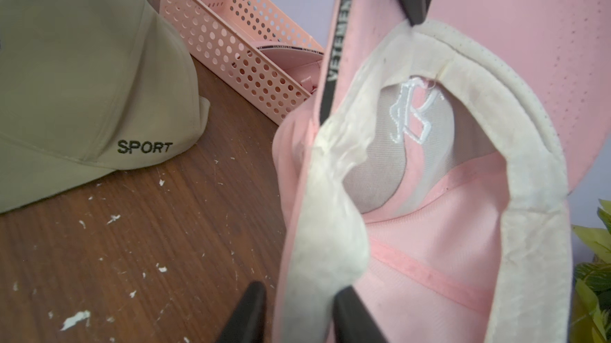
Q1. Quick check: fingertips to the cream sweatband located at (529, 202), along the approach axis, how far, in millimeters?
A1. 52 mm

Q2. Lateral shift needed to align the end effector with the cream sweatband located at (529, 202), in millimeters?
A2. 142 mm to the right

